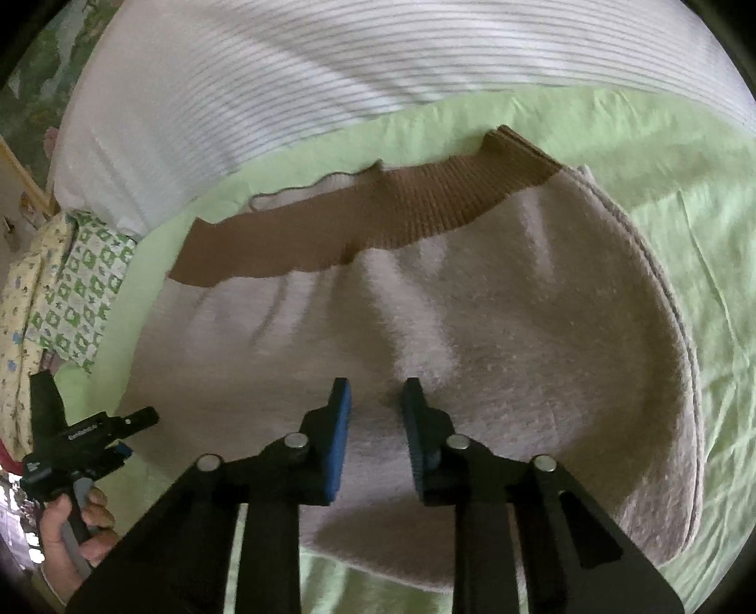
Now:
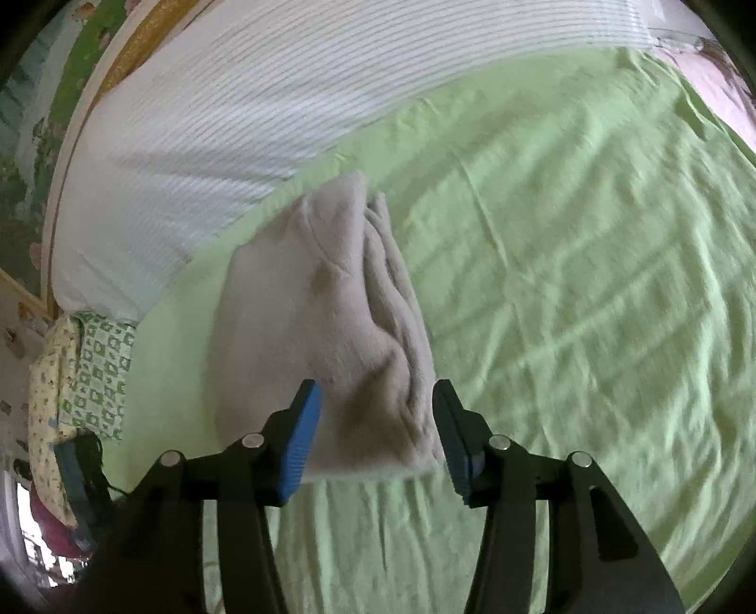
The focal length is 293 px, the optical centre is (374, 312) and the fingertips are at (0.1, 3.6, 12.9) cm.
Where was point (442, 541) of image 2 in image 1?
out of view
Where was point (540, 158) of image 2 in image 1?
[735, 225]
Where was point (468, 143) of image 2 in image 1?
[672, 168]
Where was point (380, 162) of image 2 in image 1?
[572, 134]
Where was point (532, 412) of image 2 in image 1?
[724, 499]
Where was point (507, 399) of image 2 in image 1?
[715, 485]
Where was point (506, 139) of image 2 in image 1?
[712, 188]
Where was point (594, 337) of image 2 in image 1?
out of view
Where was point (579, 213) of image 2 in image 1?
out of view
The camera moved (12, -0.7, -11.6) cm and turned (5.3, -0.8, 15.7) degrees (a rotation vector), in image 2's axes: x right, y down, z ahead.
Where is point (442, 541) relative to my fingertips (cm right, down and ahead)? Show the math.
Same point in image 1: out of view, so can't triangulate
Depth by eye ~ 13.7 cm
Right of the camera ~ 4.3 cm
Down from the camera ~ 14.2 cm
From the fingertips = (right, down, depth) - fingertips = (4.3, 14.2, 13.7) - (0.1, 3.6, 12.9) = (4.2, 10.6, 0.8) cm
Between the fingers? no
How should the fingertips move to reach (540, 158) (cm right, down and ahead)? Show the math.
Same point in image 1: (735, 225)
Lens distortion: too large to triangulate
Depth by eye ~ 19.3 cm
Right of the camera ~ 14.1 cm
Down from the camera ~ -13.1 cm
From the fingertips = (right, down, depth) - fingertips = (14.1, -13.1, 19.3) - (0.1, 3.6, 12.9) = (14.0, -16.7, 6.4) cm
Between the fingers? no
